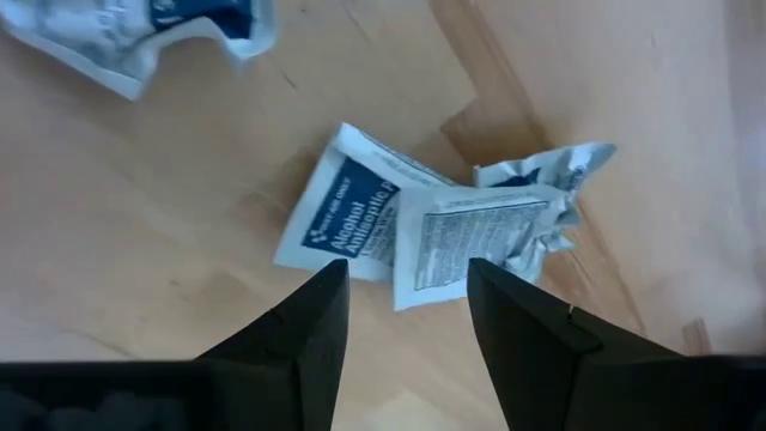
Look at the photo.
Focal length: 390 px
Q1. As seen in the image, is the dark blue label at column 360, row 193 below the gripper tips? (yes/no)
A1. No.

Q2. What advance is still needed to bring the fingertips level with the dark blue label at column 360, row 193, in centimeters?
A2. 0.7

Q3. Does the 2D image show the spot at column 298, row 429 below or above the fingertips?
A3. Below.

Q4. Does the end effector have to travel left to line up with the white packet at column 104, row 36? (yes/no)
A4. Yes.

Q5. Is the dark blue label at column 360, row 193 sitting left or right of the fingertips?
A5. left

